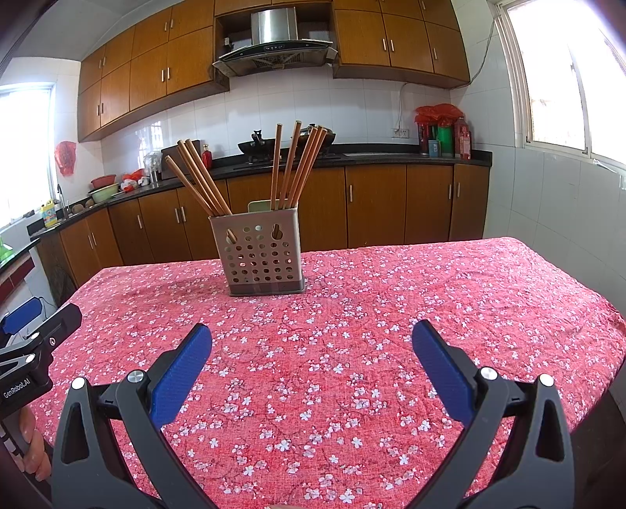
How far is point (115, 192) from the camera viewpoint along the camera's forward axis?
1.734 meters

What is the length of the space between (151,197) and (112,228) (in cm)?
55.0

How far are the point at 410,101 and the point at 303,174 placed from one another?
2086 mm

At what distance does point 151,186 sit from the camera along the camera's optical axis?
158.5 centimetres

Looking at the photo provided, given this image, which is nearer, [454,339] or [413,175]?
[454,339]

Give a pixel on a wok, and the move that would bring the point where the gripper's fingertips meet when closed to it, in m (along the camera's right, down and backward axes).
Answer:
(257, 147), offset (-0.376, -0.765, -1.369)

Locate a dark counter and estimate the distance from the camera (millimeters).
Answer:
(391, 159), 1402 millimeters

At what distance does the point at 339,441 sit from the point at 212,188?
0.339 meters

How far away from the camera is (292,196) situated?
0.319 meters

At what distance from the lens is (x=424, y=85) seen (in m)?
1.635

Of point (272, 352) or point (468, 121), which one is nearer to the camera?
point (272, 352)

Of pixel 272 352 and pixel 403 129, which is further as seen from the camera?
pixel 403 129

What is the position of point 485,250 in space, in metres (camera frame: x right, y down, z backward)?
(0.421, -0.010, -0.480)

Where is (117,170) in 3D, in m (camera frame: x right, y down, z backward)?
(-2.092, -0.896, -1.845)

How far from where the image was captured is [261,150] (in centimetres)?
153.1

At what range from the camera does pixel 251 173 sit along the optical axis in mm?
1420

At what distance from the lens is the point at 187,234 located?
1.565 m

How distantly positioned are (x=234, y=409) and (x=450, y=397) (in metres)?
0.213

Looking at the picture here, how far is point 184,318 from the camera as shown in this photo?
337 millimetres
